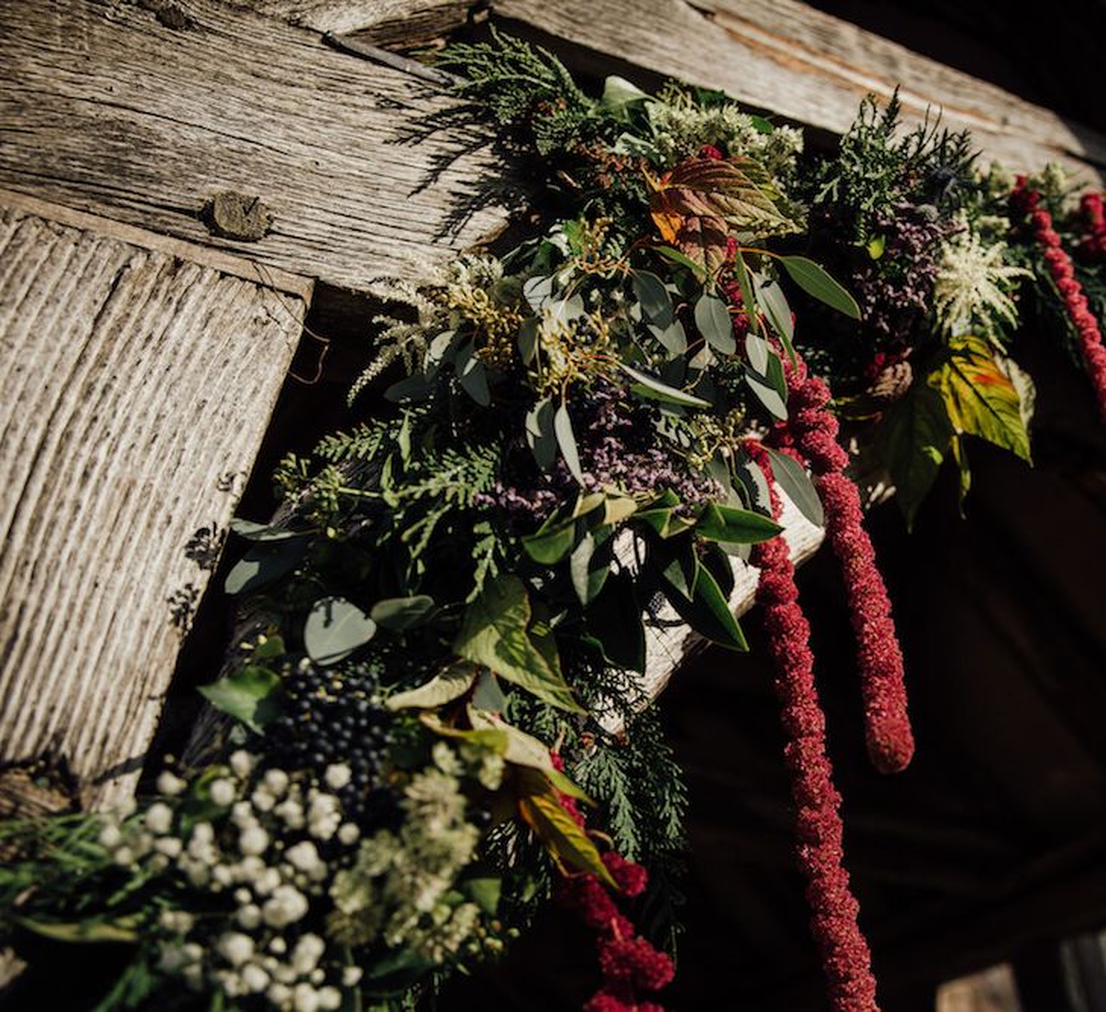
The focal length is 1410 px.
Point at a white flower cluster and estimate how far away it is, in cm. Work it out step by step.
Position in the image: (416, 867)
Endpoints: (386, 944), (465, 750)
Size in pixels = sqrt((465 - 386)^2 + (944 - 750)^2) = 209 px
Physical size: about 11.2 cm
Depth = focal length * physical size / size in pixels = 1410 * 11.2 / 209 = 75.6 cm
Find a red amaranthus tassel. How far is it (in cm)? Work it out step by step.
Position in the image: (856, 572)
Endpoints: (801, 363), (901, 770)
Size in pixels = sqrt((901 - 801)^2 + (770 - 363)^2) = 419 px
Physical size: about 28.2 cm
Depth = focal length * physical size / size in pixels = 1410 * 28.2 / 419 = 94.9 cm
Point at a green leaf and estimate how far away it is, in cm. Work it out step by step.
Position in the image: (915, 445)
Endpoints: (908, 525), (923, 383)
Size in pixels = sqrt((923 - 908)^2 + (525 - 383)^2) = 143 px
Physical size: about 11.1 cm
Depth = focal length * physical size / size in pixels = 1410 * 11.1 / 143 = 109.4 cm
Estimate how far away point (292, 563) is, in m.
0.874
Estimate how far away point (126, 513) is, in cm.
85.3
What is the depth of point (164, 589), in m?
0.852
